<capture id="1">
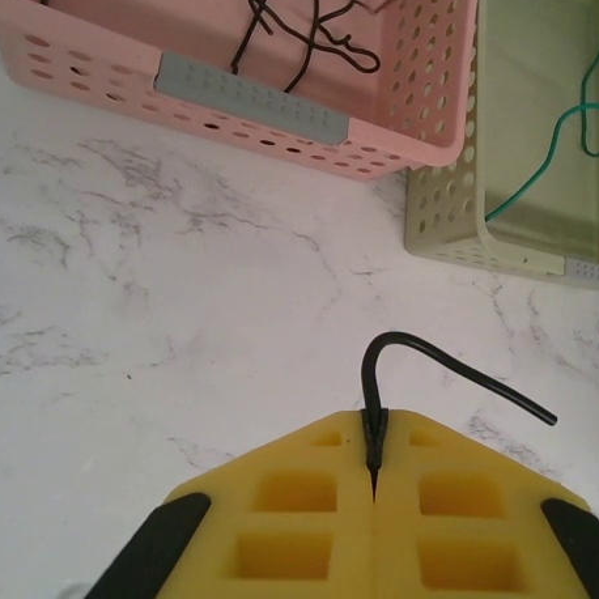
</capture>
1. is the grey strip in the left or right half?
Left.
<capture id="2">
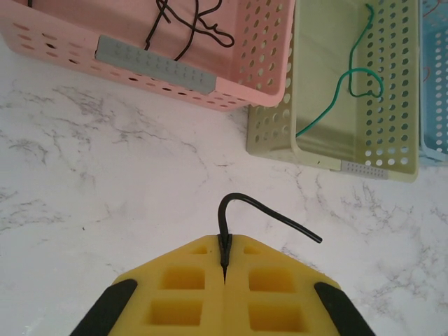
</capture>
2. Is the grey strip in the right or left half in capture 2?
Left.
